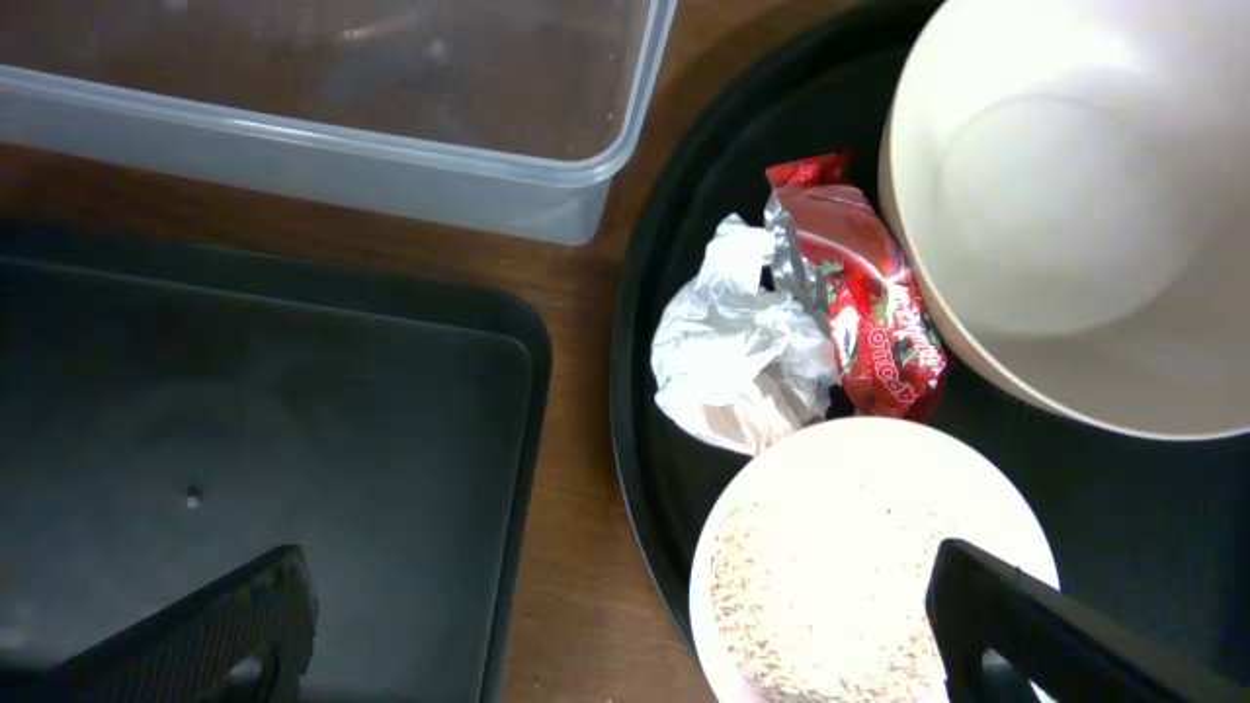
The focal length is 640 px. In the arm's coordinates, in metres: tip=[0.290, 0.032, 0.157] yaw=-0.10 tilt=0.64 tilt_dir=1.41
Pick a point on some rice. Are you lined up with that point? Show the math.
Rice: pixel (823, 569)
Spot straight below the gripper: (604, 508)
Gap right in the picture: about 0.076 m
Gap up in the picture: about -0.018 m
Picture right, in the arm's axes = (cos(yaw), sin(yaw)) = (cos(-0.10), sin(-0.10)) = (0.995, -0.100)
Picture up, in the arm's axes = (-sin(yaw), cos(yaw)) = (0.100, 0.995)
Move = gap right * picture right + gap up * picture up = 0.076 * (0.995, -0.100) + (-0.018) * (0.100, 0.995) = (0.074, -0.026) m
Goal = tip + move = (0.290, 0.032) + (0.074, -0.026) = (0.364, 0.006) m
Length of the move = sqrt(0.074^2 + (-0.026)^2) = 0.078 m
Lined up (within 0.02 m)? 0.078 >= 0.02, so no
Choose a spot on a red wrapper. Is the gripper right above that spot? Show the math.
Red wrapper: pixel (887, 344)
Spot straight below the gripper: (604, 508)
Gap right in the picture: about 0.105 m
Gap up in the picture: about 0.062 m
Picture right, in the arm's axes = (cos(yaw), sin(yaw)) = (cos(-0.10), sin(-0.10)) = (0.995, -0.100)
Picture up, in the arm's axes = (-sin(yaw), cos(yaw)) = (0.100, 0.995)
Move = gap right * picture right + gap up * picture up = 0.105 * (0.995, -0.100) + 0.062 * (0.100, 0.995) = (0.111, 0.051) m
Goal = tip + move = (0.290, 0.032) + (0.111, 0.051) = (0.401, 0.083) m
Length of the move = sqrt(0.111^2 + 0.051^2) = 0.122 m
Lined up (within 0.02 m)? 0.122 >= 0.02, so no
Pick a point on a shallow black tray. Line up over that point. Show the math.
Shallow black tray: pixel (1139, 500)
Spot straight below the gripper: (604, 508)
Gap right in the picture: about 0.230 m
Gap up in the picture: about 0.002 m
Picture right, in the arm's axes = (cos(yaw), sin(yaw)) = (cos(-0.10), sin(-0.10)) = (0.995, -0.100)
Picture up, in the arm's axes = (-sin(yaw), cos(yaw)) = (0.100, 0.995)
Move = gap right * picture right + gap up * picture up = 0.230 * (0.995, -0.100) + 0.002 * (0.100, 0.995) = (0.229, -0.021) m
Goal = tip + move = (0.290, 0.032) + (0.229, -0.021) = (0.519, 0.011) m
Length of the move = sqrt(0.229^2 + (-0.021)^2) = 0.230 m
Already lined up (within 0.02 m)? 0.230 >= 0.02, so no
